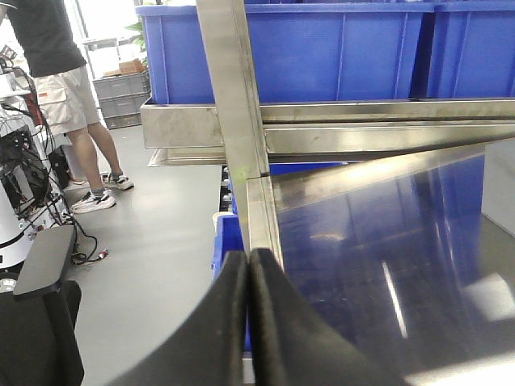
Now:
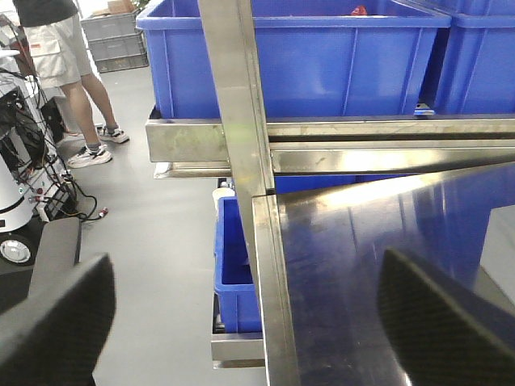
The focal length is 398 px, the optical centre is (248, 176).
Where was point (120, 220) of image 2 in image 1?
[120, 261]
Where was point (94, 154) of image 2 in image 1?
[98, 199]
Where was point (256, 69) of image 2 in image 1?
[248, 46]
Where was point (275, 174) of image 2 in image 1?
[269, 157]
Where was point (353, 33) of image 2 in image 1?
[341, 18]
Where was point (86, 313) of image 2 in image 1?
on the gripper
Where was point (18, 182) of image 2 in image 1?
[19, 218]
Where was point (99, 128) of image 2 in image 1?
[105, 176]
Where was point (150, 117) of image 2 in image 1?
[146, 108]
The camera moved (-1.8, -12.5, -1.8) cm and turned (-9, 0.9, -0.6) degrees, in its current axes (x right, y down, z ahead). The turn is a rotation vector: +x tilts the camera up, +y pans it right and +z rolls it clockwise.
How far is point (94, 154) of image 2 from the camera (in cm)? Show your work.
Match in image 1: (98, 199)
Lens distortion: small
Corrected for the turn = (98, 199) rotated by (9, -0.9, 0.6) degrees = (90, 135)
Disparity in y = 135 - 154 = -19 px
Pixels from centre = 135 - 176 = -41 px
Depth = (focal length * move down - pixels from centre * move ahead) / disparity = (398 * (-12.5) - (-41) * (-1.8)) / (-19) = (-4975 - 73.8) / (-19) = -5048.8 / (-19) = 265.7 cm
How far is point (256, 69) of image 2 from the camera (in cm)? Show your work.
Match in image 1: (248, 46)
Lens distortion: small
Corrected for the turn = (248, 46) rotated by (9, -0.9, 0.6) degrees = (243, -28)
Disparity in y = -28 - 69 = -97 px
Pixels from centre = -28 - 176 = -204 px
Depth = (focal length * move down - pixels from centre * move ahead) / disparity = (398 * (-12.5) - (-204) * (-1.8)) / (-97) = (-4975 - 367.2) / (-97) = -5342.2 / (-97) = 55.1 cm
